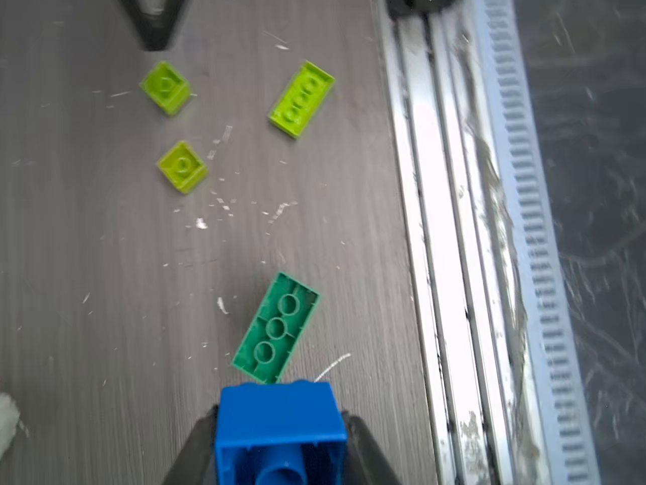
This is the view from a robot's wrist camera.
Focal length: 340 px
Point <528, 98> or point <103, 307>, which one's closer? Answer: The closer one is point <103, 307>.
depth from camera for point <1, 145> Answer: I'd say 30.5 cm.
Identify whichever of point <587, 105> and point <433, 464> lies farther from the camera. Answer: I think point <587, 105>.
distance camera point <321, 263> Answer: Roughly 31.9 cm from the viewpoint.
